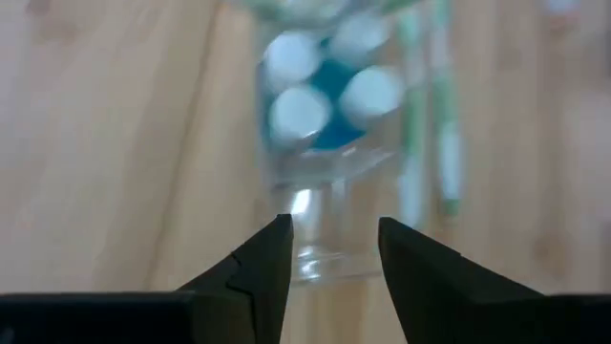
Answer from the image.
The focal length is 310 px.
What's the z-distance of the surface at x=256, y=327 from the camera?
2.5 inches
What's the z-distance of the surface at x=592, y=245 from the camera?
10.0 inches
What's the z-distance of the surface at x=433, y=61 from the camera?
10.1 inches
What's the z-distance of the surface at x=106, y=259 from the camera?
7.4 inches
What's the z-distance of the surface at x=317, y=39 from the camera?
9.4 inches
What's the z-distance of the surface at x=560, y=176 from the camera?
10.3 inches
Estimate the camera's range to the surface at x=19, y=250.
7.1 inches
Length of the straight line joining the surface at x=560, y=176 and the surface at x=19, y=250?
15.6 inches
